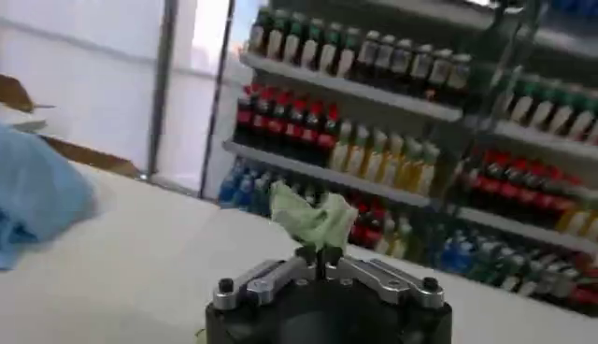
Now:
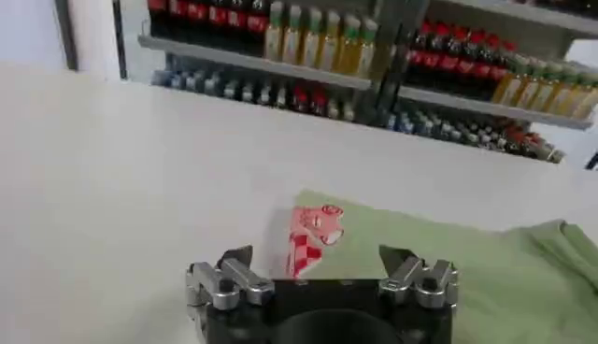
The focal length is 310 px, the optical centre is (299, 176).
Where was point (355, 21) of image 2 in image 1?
[416, 145]
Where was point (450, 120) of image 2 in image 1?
[510, 242]
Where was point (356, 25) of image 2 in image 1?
[417, 149]
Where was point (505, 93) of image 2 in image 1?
[570, 225]
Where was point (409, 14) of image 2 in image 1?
[472, 147]
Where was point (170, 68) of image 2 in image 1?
[240, 166]
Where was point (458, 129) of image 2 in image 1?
[519, 253]
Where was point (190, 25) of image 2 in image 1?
[267, 137]
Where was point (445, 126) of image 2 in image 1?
[504, 250]
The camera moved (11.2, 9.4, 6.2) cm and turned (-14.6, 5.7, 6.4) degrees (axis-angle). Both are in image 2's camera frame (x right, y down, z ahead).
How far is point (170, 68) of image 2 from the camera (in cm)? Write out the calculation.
Match in image 1: (240, 166)
Lens distortion: small
Corrected for the turn = (240, 166) rotated by (14.6, -5.7, -6.4) degrees = (199, 92)
Parallax in x = 199 - 170 = 29 px
Pixels from centre = 199 - 299 = -100 px
Depth = (focal length * move right - pixels from centre * move ahead) / parallax = (310 * 11.2 - (-100) * 6.2) / 29 = (3472 - (-620)) / 29 = 4092 / 29 = 141.1 cm
